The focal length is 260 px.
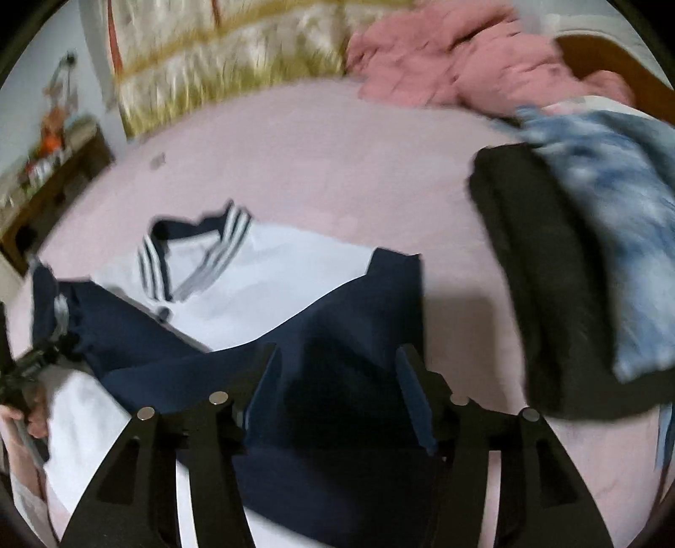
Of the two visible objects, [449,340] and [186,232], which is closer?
[449,340]

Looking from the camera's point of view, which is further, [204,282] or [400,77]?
[400,77]

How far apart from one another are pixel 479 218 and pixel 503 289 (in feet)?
0.31

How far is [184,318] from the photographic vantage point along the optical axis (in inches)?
8.98

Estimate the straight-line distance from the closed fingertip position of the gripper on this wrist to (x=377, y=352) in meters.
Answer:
0.04

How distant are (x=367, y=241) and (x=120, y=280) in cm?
35.0

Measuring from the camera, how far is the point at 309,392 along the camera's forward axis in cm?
14.3

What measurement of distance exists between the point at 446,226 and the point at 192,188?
0.41 metres

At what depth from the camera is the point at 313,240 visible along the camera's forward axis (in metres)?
0.26

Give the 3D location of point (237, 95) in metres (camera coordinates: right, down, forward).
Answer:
(-0.425, -0.800, 0.846)

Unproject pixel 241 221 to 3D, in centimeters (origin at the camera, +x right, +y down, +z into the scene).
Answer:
(-10.7, -6.7, 27.5)

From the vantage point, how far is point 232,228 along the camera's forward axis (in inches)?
10.75

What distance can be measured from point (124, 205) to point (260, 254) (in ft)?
1.56

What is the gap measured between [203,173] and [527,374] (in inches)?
21.79

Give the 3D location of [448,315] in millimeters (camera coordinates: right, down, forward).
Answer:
(91, 28, 194)

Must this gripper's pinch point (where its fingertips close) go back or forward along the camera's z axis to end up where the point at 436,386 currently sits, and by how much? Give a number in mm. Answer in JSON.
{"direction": "back", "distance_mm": 50}

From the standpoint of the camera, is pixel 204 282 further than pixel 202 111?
No

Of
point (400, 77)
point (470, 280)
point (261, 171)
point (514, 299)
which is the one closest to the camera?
point (514, 299)

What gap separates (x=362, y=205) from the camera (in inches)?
11.23

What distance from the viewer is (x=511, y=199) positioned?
173mm

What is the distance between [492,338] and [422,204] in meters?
0.17

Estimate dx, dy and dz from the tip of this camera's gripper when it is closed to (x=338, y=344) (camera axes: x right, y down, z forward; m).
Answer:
(0.000, 0.003, 0.030)

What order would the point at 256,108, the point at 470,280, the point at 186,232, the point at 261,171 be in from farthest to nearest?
the point at 256,108 > the point at 261,171 > the point at 186,232 > the point at 470,280

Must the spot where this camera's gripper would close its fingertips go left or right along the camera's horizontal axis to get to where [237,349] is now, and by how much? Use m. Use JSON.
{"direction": "left", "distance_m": 0.072}

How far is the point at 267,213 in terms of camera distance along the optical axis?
0.994 ft

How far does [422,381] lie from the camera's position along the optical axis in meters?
0.08

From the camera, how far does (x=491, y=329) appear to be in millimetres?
179
